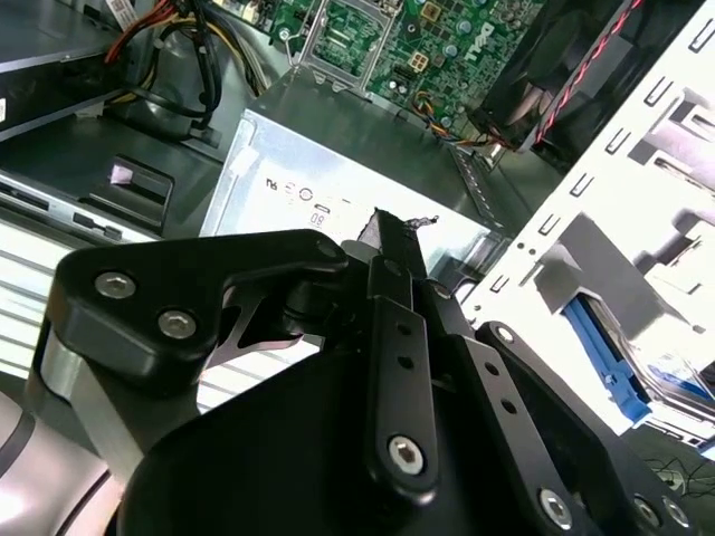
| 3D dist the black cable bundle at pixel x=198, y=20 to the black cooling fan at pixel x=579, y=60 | 239 millimetres |
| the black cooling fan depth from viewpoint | 190 millimetres |
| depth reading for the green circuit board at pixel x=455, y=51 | 299 millimetres |
